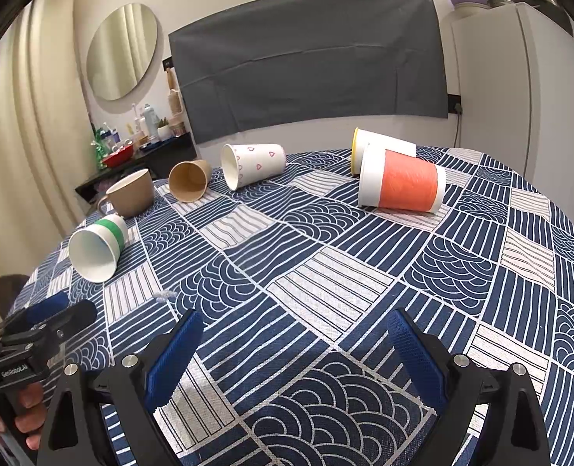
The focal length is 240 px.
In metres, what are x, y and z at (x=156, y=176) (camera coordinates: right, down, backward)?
(-0.521, -0.233, -0.841)

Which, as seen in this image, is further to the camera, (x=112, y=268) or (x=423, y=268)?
(x=112, y=268)

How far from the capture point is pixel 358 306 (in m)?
0.158

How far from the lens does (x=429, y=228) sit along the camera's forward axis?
213 mm

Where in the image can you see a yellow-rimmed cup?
[384,143]

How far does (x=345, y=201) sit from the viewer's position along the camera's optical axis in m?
0.285

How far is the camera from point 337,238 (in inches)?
8.99

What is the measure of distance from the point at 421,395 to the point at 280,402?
0.261 ft

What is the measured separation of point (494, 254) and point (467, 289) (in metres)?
0.063

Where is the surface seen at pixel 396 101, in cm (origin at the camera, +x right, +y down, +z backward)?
(43.7, -54.1, -78.9)

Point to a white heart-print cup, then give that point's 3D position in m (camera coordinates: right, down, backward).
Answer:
(252,165), at (-0.051, -0.101, -0.348)

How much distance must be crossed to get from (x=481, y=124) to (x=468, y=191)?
27.08 inches

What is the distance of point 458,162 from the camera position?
35.5 centimetres

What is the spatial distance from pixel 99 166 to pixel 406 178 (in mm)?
1480

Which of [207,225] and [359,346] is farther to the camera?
[207,225]

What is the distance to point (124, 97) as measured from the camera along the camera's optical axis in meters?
0.908

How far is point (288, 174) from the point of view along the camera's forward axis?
1.303 ft

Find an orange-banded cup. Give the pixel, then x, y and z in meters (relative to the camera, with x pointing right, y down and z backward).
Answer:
(404, 183), at (0.116, -0.051, -0.214)

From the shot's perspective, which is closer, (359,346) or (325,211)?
(359,346)

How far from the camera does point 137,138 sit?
39.07 inches
